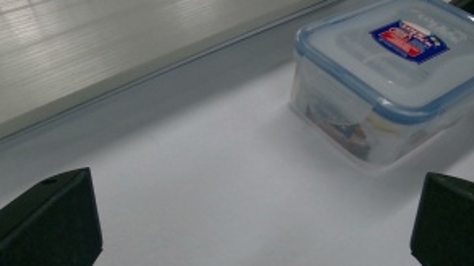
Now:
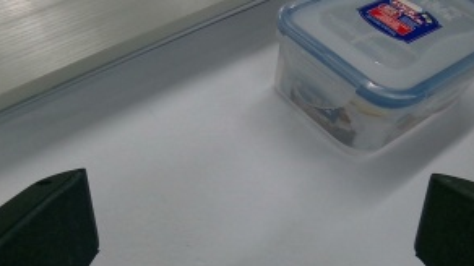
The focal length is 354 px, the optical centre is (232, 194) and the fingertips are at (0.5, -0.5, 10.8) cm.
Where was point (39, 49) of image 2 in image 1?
[45, 77]
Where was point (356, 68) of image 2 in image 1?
[371, 87]
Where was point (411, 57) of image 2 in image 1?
[422, 77]
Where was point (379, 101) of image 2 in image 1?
[393, 118]
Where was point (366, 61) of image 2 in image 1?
[380, 80]
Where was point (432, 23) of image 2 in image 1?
[440, 45]
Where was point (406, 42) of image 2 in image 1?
[417, 63]
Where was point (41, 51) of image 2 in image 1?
[46, 78]
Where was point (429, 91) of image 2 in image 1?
[441, 109]
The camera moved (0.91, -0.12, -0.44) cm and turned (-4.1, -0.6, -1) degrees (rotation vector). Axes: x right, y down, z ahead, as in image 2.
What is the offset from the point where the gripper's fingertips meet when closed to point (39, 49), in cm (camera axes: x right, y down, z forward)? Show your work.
In image 1: (45, 77)
Lens distortion: small
With the camera's turn undone = (45, 77) rotated by (4.1, 0.6, 1) degrees = (47, 46)
Disparity in x = 47 - 39 = 8 px, too small to triangulate
Depth ≈ 22.0 cm
Right of the camera ≈ -12.1 cm
Down from the camera ≈ -9.2 cm
Offset = (right, down, depth) - fingertips = (-12.1, -9.2, 22.0) - (0.5, -0.5, 10.8) = (-12.6, -8.7, 11.2) cm
Between the fingers? no
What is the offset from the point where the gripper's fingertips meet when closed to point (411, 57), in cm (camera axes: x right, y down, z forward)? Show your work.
In image 1: (422, 77)
Lens distortion: small
With the camera's turn undone = (422, 77) rotated by (4.1, 0.6, 1) degrees = (434, 51)
Disparity in x = 434 - 411 = 23 px
Pixels from centre = 434 - 232 = 202 px
Depth = (focal length · move right - pixels from centre · move ahead) / disparity = (354 · 0.91 - 202 · (-0.44)) / 23 = (322.14 - (-88.88)) / 23 = 411.02 / 23 = 17.9 cm
Right of the camera ≈ 9.2 cm
Down from the camera ≈ -7.0 cm
Offset = (right, down, depth) - fingertips = (9.2, -7.0, 17.9) - (0.5, -0.5, 10.8) = (8.7, -6.5, 7.1) cm
Between the fingers? no
